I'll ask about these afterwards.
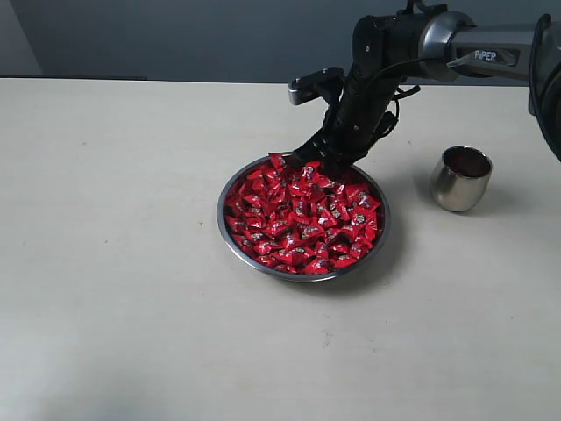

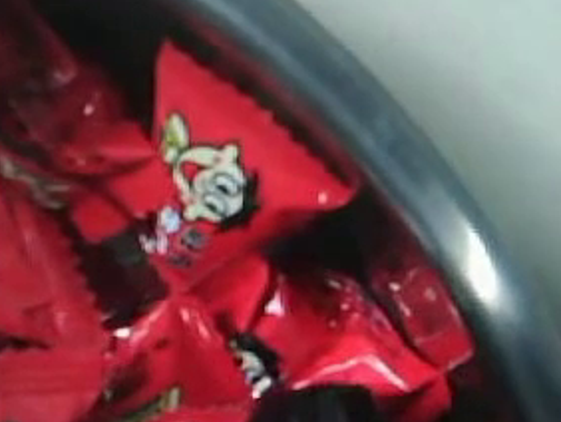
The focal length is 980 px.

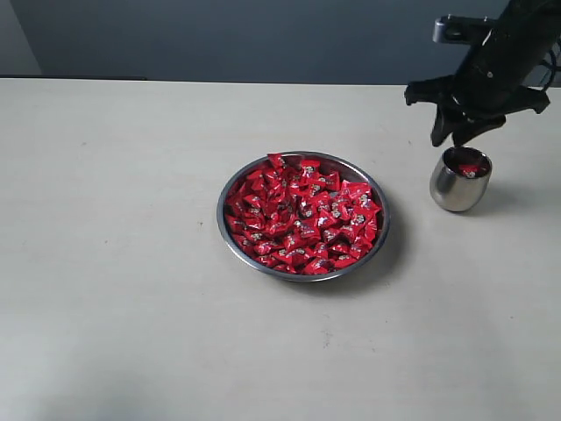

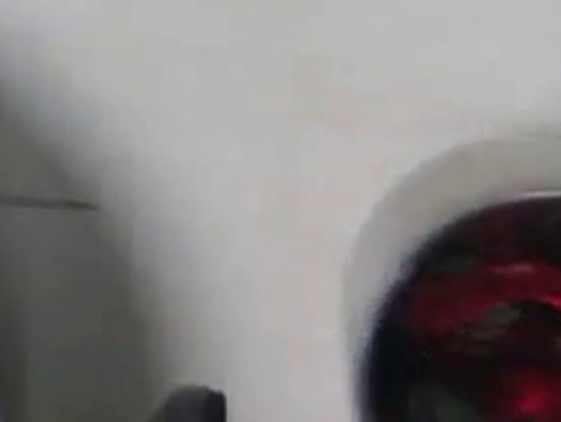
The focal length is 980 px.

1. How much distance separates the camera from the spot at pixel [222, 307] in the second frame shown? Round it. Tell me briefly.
14 cm.
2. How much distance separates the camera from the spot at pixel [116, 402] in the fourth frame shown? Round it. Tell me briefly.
I'd say 25 cm.
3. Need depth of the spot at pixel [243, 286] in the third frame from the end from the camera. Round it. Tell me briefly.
It's roughly 13 cm from the lens.
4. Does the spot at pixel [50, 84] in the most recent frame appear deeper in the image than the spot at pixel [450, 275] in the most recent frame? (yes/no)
yes
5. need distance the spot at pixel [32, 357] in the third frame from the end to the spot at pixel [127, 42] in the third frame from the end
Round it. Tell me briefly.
4 cm or so.
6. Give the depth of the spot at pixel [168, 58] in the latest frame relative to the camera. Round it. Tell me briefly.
Depth: 23 cm.
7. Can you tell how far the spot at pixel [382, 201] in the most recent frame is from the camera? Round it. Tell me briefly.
It's roughly 22 cm from the lens.
